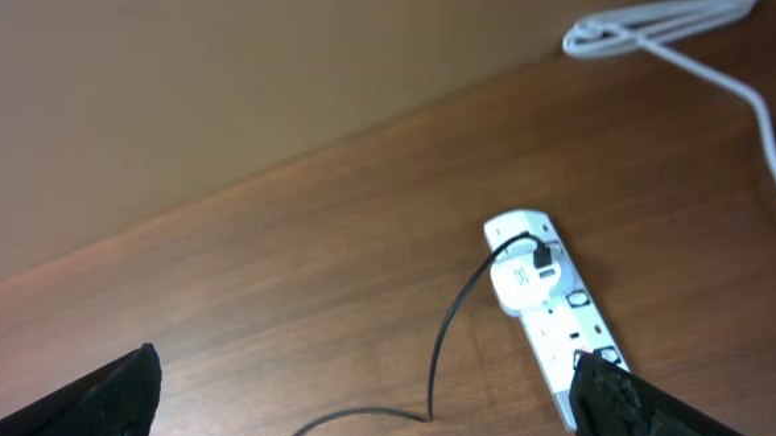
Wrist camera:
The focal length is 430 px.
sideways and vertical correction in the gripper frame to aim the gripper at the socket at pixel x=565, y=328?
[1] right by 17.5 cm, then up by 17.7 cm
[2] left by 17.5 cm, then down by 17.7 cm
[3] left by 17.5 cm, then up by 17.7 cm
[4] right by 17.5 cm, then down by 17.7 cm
4
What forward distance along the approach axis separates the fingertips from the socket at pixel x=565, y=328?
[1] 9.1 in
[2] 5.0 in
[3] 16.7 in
1
